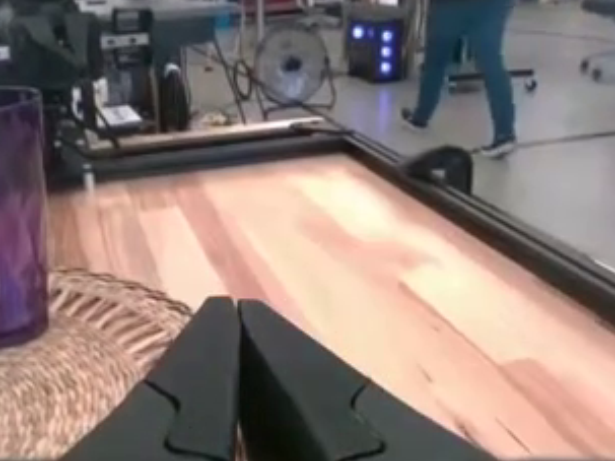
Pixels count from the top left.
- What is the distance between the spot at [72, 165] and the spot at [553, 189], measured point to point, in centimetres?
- Approximately 290.2cm.
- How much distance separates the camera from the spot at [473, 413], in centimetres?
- Approximately 37.1cm.
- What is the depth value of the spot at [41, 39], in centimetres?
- It's 49.6cm away.
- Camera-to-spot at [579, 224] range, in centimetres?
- Around 290.3cm.
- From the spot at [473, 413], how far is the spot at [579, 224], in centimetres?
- Looks like 271.9cm.
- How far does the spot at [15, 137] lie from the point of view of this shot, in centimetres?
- About 35.7cm from the camera.
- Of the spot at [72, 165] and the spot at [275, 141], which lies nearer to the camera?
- The spot at [72, 165].
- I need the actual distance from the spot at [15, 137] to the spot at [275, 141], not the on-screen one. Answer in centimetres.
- Roughly 47.7cm.
